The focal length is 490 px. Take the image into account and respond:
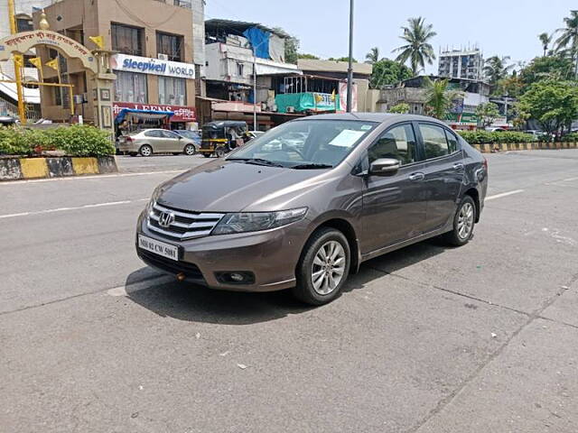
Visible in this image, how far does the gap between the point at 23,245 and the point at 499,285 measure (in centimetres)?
541

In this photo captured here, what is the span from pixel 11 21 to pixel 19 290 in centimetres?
2666

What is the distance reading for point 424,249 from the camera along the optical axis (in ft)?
20.6

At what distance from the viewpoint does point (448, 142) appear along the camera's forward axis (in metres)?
6.05

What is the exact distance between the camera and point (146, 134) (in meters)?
24.6

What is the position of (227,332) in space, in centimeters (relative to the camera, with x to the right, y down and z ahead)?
(-46, 87, 371)

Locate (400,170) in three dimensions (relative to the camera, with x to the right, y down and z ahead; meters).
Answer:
(1.13, -0.46, 5.03)

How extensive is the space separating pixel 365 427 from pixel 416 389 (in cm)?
54

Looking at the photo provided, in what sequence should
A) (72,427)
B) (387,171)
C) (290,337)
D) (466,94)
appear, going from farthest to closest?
(466,94) → (387,171) → (290,337) → (72,427)

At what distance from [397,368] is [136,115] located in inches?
1342

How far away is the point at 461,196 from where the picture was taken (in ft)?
20.0

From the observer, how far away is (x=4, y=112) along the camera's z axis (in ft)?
115

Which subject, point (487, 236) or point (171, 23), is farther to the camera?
point (171, 23)

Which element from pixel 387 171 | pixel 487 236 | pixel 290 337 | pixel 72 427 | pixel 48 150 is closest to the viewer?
pixel 72 427

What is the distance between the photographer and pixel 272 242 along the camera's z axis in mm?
3768

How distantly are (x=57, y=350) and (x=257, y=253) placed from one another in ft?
5.02

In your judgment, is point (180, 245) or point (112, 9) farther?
point (112, 9)

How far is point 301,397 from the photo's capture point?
2.91 m

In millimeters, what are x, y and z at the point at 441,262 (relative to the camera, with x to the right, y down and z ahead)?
(1760, 538, 5715)

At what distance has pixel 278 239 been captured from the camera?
149 inches

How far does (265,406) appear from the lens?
110 inches

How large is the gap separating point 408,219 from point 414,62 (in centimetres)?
7113
